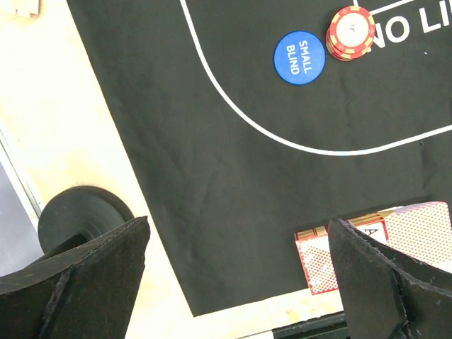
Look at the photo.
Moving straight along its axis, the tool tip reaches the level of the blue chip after 7.6 inches.
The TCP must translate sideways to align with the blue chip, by 2.0 inches right.
